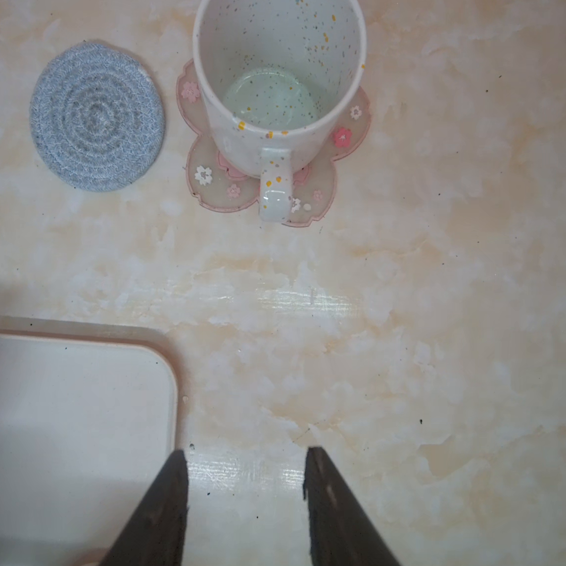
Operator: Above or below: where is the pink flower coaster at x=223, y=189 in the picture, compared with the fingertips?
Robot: above
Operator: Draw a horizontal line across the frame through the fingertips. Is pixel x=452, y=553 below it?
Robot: yes
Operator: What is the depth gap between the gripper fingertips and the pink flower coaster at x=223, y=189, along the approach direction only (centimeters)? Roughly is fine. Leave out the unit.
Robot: 21
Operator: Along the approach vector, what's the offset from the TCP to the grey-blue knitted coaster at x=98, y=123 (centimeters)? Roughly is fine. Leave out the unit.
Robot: 22
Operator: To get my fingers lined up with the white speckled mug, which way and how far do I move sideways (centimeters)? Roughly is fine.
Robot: 3 to the right
